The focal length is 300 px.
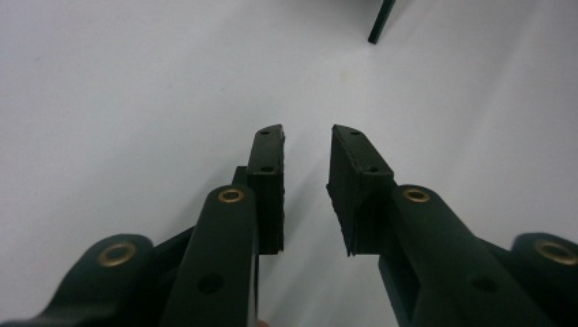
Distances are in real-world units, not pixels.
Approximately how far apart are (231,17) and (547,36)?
0.685 feet

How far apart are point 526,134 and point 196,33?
0.190m

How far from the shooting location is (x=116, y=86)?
14.2 cm

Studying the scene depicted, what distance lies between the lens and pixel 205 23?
0.534ft

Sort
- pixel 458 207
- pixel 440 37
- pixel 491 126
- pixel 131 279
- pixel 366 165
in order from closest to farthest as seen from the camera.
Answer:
pixel 131 279
pixel 366 165
pixel 458 207
pixel 491 126
pixel 440 37

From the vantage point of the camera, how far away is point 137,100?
0.461ft

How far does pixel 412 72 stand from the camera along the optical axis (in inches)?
6.63

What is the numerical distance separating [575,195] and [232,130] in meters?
0.178

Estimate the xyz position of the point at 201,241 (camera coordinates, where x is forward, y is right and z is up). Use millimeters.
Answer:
(61, -18, -16)

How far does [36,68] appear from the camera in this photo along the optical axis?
0.141 metres

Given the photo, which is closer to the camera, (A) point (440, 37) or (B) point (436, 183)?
(B) point (436, 183)

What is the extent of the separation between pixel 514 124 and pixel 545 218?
53 millimetres

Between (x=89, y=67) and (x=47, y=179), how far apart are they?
58 mm

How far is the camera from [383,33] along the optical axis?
0.582 feet

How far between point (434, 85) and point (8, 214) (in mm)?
209

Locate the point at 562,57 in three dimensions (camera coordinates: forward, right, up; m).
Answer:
(0.191, 0.177, 0.069)

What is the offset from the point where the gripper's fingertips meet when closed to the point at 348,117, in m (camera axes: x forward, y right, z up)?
(0.043, 0.025, 0.019)

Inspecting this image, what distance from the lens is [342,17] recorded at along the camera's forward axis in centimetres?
17.8

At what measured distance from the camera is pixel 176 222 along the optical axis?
121 mm

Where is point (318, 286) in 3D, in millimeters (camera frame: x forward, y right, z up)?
(118, 12, -49)

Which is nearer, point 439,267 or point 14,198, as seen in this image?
point 439,267

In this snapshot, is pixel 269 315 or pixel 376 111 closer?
pixel 269 315

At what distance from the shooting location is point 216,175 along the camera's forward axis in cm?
13.1

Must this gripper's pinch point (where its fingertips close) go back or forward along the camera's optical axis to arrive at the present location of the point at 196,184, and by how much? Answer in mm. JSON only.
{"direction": "forward", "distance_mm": 21}

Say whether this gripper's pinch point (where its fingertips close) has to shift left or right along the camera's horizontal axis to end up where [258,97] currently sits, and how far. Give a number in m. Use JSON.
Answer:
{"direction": "left", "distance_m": 0.020}

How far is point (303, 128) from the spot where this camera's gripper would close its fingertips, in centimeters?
3.9

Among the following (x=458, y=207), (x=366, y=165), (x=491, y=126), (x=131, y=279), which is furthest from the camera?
(x=491, y=126)
